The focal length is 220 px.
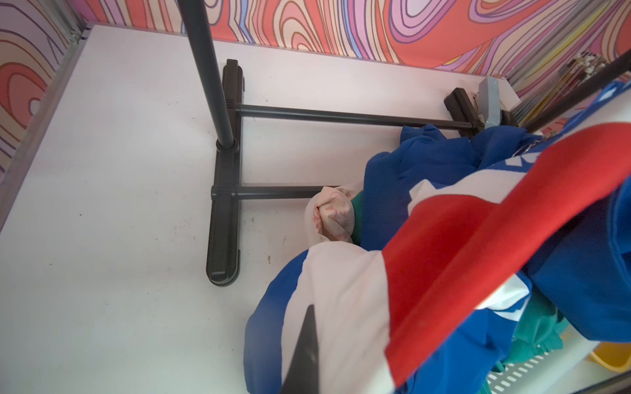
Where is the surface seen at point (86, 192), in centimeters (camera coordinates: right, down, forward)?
(-32.4, -0.2, 31.1)

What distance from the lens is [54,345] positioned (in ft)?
0.795

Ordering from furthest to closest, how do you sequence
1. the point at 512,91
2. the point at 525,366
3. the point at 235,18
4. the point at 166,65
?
the point at 512,91
the point at 235,18
the point at 166,65
the point at 525,366

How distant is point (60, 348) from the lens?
242mm

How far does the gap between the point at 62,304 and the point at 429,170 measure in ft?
1.459

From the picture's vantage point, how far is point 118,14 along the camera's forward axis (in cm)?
46.1

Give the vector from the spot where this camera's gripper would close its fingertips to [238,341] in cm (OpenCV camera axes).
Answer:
(-10.0, 12.5, 18.5)

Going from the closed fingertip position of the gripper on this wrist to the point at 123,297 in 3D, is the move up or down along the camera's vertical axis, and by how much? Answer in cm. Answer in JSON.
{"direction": "down", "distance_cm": 7.0}

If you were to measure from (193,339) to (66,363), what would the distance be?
0.408 feet

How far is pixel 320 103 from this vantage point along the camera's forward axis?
490mm

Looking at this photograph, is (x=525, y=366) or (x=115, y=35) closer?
(x=525, y=366)

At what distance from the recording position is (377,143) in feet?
1.561

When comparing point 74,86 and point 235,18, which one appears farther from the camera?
point 235,18

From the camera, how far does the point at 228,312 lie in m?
0.290

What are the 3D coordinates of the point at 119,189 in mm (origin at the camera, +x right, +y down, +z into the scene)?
(-287, -5, 321)

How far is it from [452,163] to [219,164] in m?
0.309

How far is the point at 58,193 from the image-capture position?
302mm

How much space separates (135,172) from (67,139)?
0.367 ft

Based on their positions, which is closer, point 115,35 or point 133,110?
point 133,110

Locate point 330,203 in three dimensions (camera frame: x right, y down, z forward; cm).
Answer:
(1.5, 1.0, 24.1)

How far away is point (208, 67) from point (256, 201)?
0.621 ft

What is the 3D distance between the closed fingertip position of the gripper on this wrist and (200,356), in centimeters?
25.8

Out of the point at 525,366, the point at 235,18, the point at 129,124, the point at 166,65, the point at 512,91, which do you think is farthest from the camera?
the point at 512,91

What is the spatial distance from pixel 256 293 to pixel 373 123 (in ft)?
1.226

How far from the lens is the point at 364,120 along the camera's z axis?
1.508 ft

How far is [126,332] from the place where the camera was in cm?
26.0

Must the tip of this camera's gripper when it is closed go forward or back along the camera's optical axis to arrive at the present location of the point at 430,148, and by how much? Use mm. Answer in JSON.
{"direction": "forward", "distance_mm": 157}
